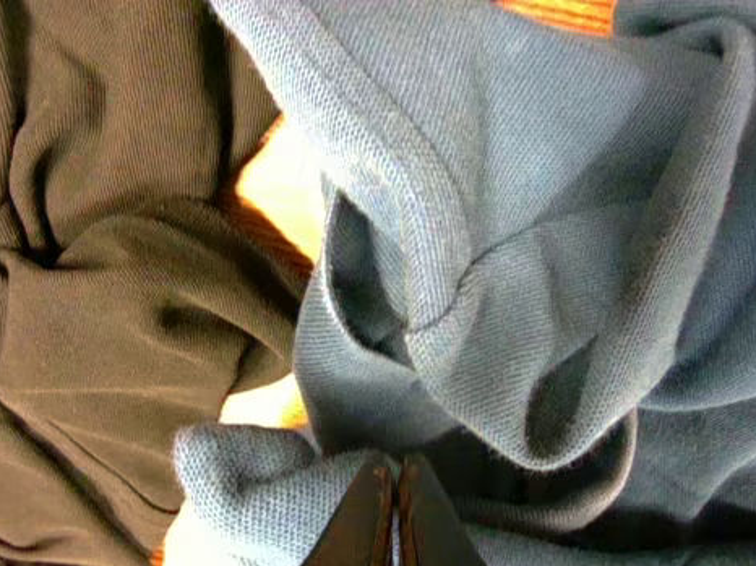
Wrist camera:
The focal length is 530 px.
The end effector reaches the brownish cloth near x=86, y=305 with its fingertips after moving 81mm to the left, 9mm up and 50mm forward.
